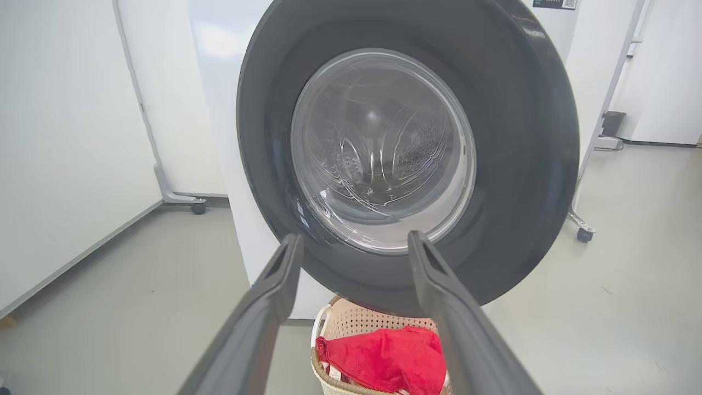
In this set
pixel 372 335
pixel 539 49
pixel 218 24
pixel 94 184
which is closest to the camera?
pixel 539 49

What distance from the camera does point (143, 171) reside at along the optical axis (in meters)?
1.001

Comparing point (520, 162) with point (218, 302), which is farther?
point (218, 302)

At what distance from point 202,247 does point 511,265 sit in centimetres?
94.0

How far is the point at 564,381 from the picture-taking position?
2.054 feet

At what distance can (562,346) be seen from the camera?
0.723 m

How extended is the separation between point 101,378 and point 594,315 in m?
1.337

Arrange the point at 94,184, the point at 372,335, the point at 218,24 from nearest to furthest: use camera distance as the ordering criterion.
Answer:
the point at 218,24, the point at 372,335, the point at 94,184

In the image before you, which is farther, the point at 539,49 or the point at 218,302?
the point at 218,302

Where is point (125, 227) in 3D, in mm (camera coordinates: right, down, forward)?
(-835, 65, 956)

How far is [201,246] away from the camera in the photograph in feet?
3.046

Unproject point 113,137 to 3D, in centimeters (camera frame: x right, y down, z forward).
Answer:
(-80.3, -24.2, 86.2)

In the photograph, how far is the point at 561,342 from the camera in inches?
28.97

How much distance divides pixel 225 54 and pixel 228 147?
0.147 meters

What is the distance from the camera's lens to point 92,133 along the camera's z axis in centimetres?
79.4

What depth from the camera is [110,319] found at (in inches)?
24.57

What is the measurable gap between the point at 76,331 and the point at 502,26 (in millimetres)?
968

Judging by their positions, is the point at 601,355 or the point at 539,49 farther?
the point at 601,355

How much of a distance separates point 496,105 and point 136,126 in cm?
116.2

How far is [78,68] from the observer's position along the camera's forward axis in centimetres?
71.7

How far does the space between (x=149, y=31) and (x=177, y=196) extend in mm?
602

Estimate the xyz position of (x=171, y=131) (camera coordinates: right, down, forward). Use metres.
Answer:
(-0.683, -0.295, 0.989)

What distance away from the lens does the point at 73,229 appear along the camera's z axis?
2.544 ft
